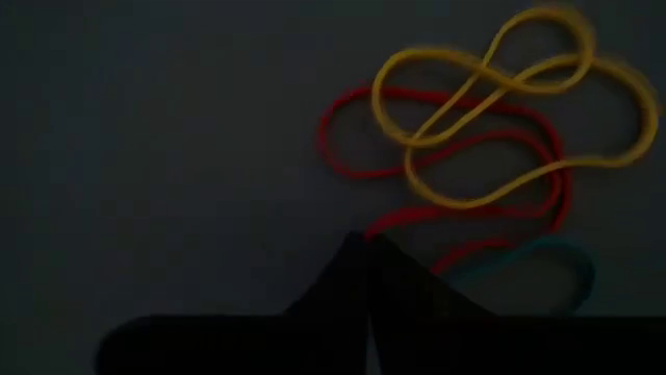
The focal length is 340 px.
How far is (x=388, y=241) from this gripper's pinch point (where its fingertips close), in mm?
13

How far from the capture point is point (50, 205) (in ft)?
0.420

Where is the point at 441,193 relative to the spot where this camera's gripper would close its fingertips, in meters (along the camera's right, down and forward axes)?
(0.024, -0.017, 0.002)

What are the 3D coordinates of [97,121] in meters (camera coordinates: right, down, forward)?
(-0.090, -0.026, 0.125)

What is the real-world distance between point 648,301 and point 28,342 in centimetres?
22.0

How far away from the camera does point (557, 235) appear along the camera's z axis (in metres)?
0.107

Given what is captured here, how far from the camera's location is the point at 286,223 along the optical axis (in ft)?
0.383

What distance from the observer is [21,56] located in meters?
0.128

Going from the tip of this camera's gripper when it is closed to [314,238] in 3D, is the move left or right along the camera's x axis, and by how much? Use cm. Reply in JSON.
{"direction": "left", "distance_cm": 1.8}

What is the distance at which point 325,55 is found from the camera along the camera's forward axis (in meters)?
0.114

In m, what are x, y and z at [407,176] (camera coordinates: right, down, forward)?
(0.022, -0.004, 0.106)

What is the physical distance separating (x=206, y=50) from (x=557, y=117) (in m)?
0.120

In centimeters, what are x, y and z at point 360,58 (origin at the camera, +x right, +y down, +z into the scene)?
(0.8, -4.4, 11.3)

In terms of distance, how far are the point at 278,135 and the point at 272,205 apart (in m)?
0.024

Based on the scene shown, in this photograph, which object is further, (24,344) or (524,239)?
(24,344)

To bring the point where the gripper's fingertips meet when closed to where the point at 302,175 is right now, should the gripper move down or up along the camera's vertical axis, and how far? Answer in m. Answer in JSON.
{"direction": "up", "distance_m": 0.023}

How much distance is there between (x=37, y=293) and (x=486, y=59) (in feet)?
0.601

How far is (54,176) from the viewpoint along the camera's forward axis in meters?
0.128

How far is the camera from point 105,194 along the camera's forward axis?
0.125 metres

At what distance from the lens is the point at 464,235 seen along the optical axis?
0.361 feet

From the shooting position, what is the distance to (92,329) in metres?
0.127

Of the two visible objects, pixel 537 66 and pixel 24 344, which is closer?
pixel 537 66

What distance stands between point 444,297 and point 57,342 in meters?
0.148

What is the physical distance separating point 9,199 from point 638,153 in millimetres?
219
